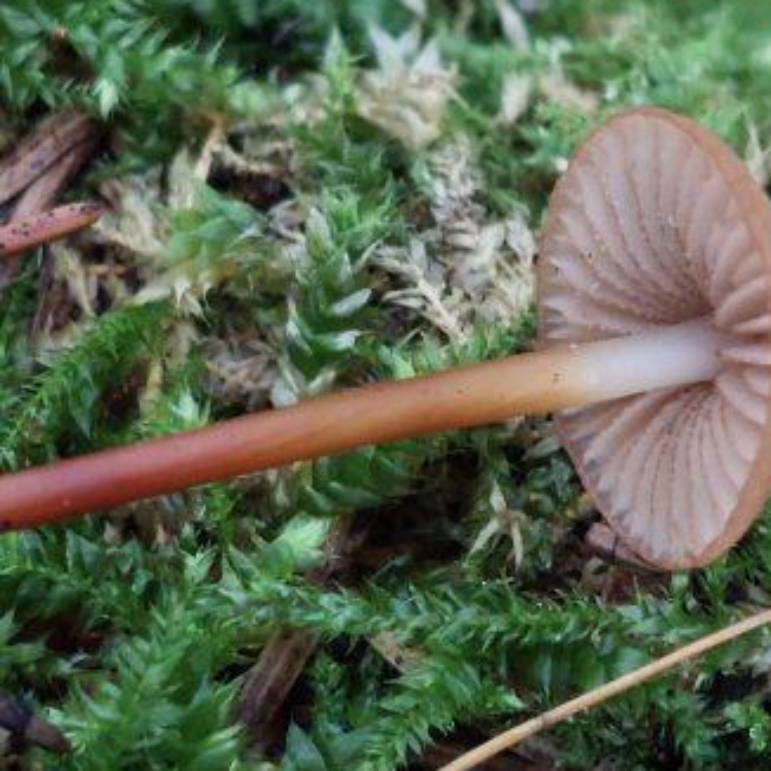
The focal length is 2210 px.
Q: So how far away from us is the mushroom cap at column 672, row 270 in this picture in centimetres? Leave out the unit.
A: 9.1
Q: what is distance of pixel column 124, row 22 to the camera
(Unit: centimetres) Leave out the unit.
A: 10.0
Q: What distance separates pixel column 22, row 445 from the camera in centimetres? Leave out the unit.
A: 9.2
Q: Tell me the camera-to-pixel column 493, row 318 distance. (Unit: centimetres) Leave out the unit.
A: 9.6
